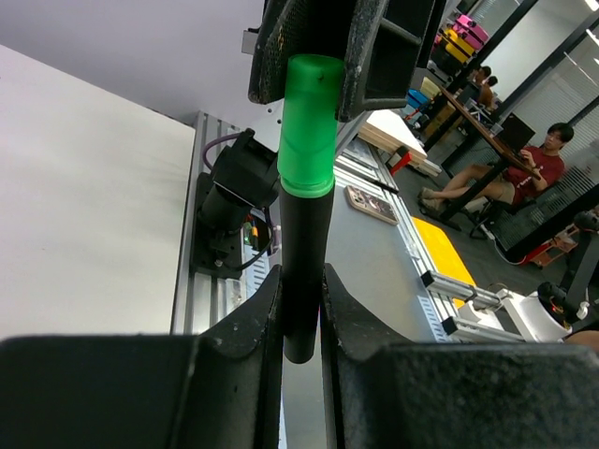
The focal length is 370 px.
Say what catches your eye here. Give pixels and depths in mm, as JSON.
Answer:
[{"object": "bright green cap", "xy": [309, 126], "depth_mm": 87}, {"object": "black pen", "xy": [301, 253], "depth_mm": 112}]

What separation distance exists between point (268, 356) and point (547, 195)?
193.78 inches

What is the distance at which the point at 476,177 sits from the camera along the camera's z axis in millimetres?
3827

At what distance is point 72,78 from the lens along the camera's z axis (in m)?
0.588

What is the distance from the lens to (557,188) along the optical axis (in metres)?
4.073

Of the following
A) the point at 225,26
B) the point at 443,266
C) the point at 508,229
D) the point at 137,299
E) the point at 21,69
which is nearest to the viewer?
the point at 137,299

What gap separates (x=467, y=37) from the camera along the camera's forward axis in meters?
4.753

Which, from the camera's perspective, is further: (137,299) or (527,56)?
(527,56)

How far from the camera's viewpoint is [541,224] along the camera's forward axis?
4115 mm

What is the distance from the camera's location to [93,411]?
3.0 cm

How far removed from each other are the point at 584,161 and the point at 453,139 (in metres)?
1.379

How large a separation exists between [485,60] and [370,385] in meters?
5.728

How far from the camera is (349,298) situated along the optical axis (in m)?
0.111

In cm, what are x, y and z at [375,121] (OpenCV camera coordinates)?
(21.7, -32.3, 112.2)

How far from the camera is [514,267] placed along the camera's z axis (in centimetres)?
417.7

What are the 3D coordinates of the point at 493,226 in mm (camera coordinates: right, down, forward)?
(2300, 6, 4443)

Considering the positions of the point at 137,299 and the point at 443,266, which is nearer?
the point at 137,299

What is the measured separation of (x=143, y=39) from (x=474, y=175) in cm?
379.8
